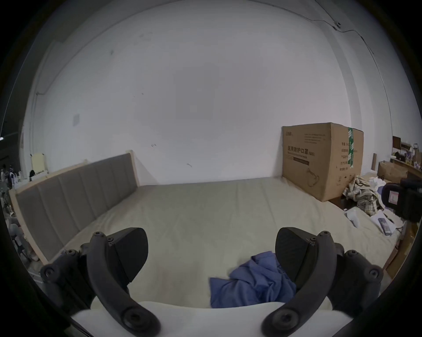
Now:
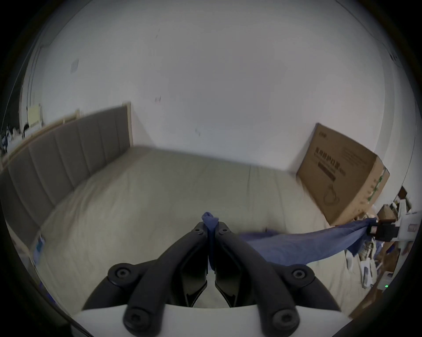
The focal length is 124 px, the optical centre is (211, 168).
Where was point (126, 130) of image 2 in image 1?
[132, 173]
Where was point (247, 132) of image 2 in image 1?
[227, 155]
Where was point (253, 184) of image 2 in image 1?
[241, 191]
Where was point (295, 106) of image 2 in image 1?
[258, 122]
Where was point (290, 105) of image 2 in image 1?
[254, 123]
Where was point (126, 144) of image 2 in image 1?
[133, 184]
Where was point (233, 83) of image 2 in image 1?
[207, 121]
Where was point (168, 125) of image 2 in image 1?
[165, 164]
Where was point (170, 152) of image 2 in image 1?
[171, 185]
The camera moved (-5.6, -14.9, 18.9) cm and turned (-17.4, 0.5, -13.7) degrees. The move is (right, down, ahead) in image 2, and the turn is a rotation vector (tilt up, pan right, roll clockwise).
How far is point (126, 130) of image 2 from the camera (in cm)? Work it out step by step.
In image 1: (132, 173)
Lens distortion: too large to triangulate
Depth by eye ≈ 82.8 cm
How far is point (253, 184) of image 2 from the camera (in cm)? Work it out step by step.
In image 1: (241, 191)
Lens distortion: small
Corrected for the turn = (241, 191) rotated by (17.4, -0.5, 13.7) degrees = (238, 160)
Parallax in y = 160 - 184 = -24 px
Pixels from centre = 160 - 168 = -8 px
Depth = (focal length × move down - pixels from centre × move ahead) / parallax = (124 × (-14.9) - (-8) × 18.9) / (-24) = (-1847.6 - (-151.2)) / (-24) = -1696.4 / (-24) = 70.7 cm
